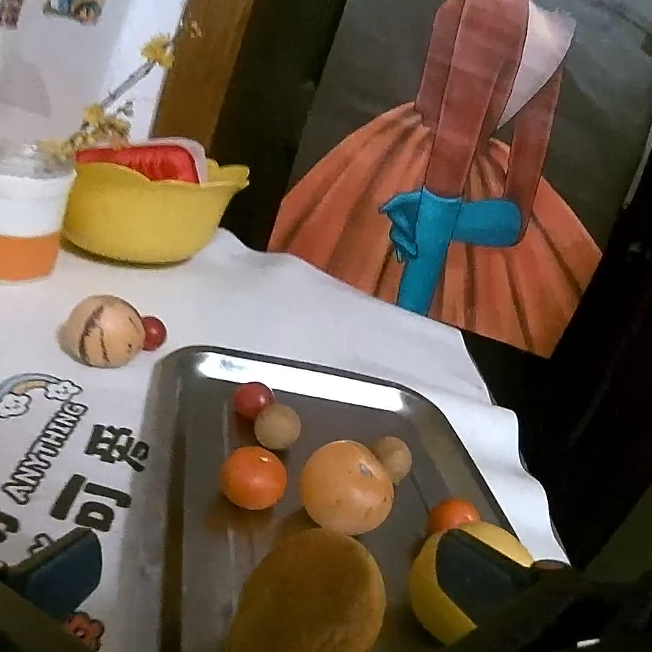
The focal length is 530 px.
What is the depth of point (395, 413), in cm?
39.0
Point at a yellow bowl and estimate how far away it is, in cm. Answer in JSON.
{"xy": [126, 216], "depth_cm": 43.5}
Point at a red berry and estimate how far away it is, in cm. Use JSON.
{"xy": [154, 329], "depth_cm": 36.0}
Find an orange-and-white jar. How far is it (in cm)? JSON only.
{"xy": [21, 182], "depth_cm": 34.5}
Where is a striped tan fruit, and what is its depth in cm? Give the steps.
Location: (102, 332)
Edges: (84, 362), (126, 302)
Size in the image = √((126 - 84)² + (362 - 302)²) = 73 px
Real size ≈ 4.7 cm
Depth = focal length · real size / size in the image = 530 · 4.7 / 73 = 34.1 cm
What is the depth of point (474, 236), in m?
0.842
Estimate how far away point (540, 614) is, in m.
0.078
